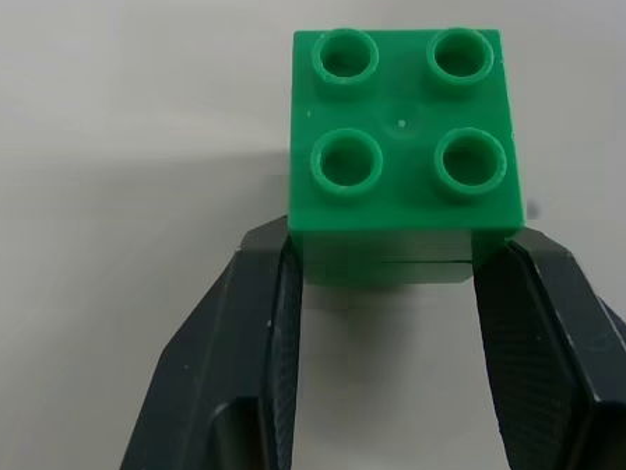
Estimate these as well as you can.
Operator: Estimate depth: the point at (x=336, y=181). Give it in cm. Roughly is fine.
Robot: 8 centimetres
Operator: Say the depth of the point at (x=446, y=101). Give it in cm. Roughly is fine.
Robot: 8 centimetres
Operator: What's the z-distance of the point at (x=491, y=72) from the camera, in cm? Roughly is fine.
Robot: 8 centimetres
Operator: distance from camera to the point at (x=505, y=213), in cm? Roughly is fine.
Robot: 7 centimetres
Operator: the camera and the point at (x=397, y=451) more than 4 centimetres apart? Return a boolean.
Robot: true
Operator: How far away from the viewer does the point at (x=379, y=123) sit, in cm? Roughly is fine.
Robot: 8 centimetres
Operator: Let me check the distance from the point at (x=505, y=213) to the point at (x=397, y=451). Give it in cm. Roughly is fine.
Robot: 4 centimetres
